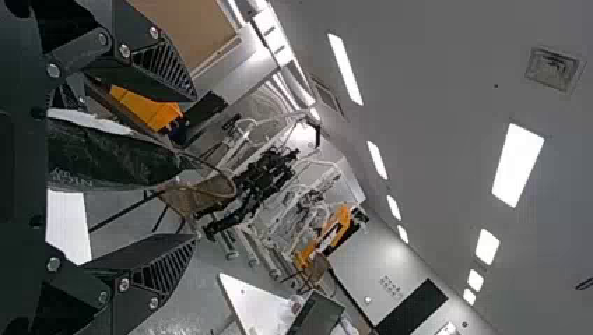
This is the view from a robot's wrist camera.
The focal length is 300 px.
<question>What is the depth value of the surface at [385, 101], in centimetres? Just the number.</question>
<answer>395.3</answer>
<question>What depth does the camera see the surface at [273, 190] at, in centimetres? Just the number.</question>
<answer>344.8</answer>
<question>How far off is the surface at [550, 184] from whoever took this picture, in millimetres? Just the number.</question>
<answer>2531</answer>
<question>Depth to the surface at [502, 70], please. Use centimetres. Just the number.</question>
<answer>210.9</answer>
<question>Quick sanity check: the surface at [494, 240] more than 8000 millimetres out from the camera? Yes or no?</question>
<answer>No</answer>
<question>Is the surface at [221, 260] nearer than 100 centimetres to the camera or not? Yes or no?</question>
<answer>No</answer>
